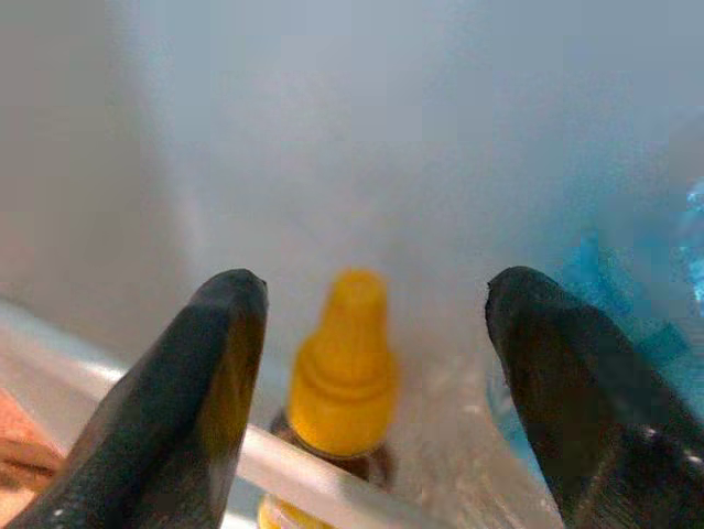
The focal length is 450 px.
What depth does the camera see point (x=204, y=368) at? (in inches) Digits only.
2.5
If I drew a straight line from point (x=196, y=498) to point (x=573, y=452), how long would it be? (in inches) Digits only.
2.2
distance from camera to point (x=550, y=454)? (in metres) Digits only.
0.072
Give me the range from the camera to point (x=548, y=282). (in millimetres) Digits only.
91
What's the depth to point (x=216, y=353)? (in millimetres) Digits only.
67
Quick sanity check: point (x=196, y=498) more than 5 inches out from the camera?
no
